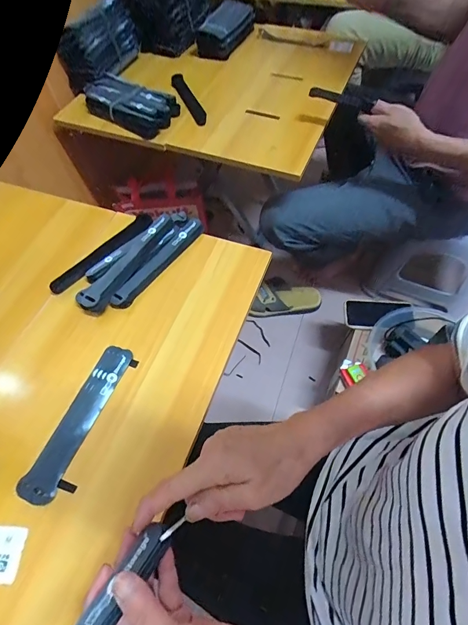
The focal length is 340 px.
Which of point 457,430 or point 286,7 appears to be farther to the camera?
point 286,7

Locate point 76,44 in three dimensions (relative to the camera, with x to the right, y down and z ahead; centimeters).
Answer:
(-35.7, -60.5, 77.6)

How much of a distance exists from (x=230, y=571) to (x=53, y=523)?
234mm

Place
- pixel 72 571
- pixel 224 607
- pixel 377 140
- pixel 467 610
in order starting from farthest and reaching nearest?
1. pixel 377 140
2. pixel 224 607
3. pixel 72 571
4. pixel 467 610

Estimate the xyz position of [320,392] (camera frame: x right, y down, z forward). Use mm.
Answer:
(238, 219, 944)

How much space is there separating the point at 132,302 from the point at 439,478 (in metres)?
0.429

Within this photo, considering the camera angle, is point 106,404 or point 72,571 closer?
point 72,571

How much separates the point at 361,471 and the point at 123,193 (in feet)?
2.979

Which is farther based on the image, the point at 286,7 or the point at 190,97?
the point at 286,7

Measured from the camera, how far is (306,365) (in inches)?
39.38

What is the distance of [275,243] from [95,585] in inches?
27.69

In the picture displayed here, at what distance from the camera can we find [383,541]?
276mm

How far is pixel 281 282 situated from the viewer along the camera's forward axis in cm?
108.9

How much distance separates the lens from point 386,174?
2.580ft

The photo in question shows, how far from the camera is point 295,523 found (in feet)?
1.675

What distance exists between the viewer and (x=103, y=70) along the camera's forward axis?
803 millimetres

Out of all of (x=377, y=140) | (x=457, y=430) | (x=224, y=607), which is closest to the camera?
(x=457, y=430)

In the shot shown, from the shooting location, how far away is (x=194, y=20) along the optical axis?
891mm

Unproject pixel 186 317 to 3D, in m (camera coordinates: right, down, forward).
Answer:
(-0.070, 0.007, 0.502)

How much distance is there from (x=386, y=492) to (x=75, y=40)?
3.361 ft

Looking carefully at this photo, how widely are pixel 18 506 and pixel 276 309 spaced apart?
79.5 cm

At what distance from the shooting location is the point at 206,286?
1.699 ft

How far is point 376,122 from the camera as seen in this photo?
0.663 metres
